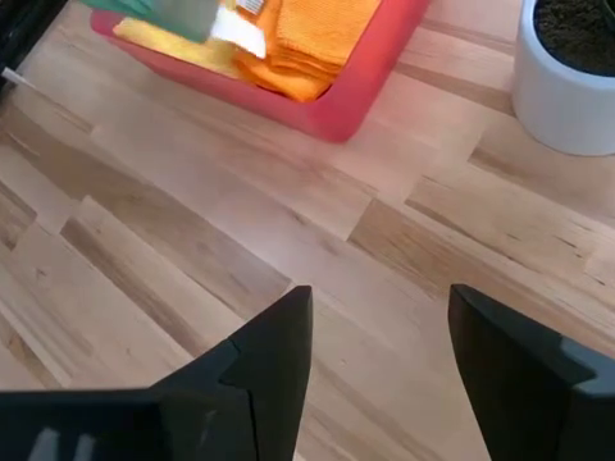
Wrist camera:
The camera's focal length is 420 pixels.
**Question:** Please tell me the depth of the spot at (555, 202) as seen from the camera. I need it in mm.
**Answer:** 249 mm.

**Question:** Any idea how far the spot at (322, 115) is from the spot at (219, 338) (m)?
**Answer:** 0.176 m.

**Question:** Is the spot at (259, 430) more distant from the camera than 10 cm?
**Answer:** No.

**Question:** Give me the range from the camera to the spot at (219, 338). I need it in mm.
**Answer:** 310 mm.

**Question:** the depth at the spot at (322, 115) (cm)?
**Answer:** 27.9 cm.

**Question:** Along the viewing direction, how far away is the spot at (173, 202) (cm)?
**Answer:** 36.4 cm.

